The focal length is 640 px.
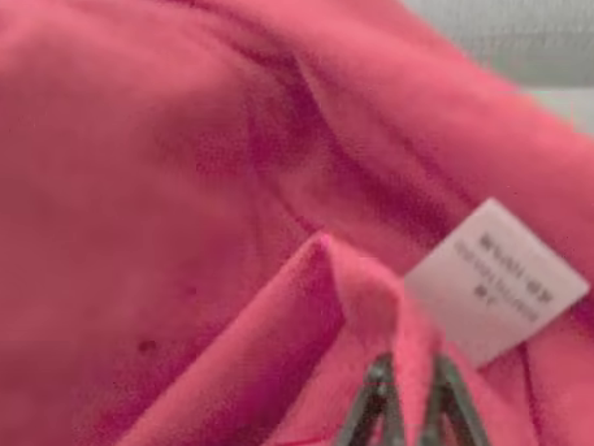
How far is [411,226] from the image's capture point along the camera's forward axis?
12.6 centimetres

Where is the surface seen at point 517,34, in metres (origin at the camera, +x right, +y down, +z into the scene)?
(0.142, -0.121, 0.418)

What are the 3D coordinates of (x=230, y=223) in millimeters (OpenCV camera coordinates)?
(-11, 0, 116)

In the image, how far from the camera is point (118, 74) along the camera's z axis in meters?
0.109

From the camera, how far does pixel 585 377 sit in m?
0.112

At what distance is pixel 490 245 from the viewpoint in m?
0.113

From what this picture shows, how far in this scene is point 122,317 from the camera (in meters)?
0.112

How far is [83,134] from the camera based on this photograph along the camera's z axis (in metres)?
0.106

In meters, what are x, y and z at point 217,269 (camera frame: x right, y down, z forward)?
(-0.013, 0.008, 0.116)

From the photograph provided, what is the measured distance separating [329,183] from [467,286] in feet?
0.107

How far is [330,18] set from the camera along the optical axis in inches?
4.82

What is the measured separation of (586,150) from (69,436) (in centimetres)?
10.5

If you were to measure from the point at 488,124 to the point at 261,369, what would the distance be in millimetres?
59

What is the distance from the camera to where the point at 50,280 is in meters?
0.107

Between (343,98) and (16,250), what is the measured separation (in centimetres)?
5.9

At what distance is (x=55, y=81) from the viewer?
10.4 centimetres

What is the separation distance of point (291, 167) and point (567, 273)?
0.054 meters
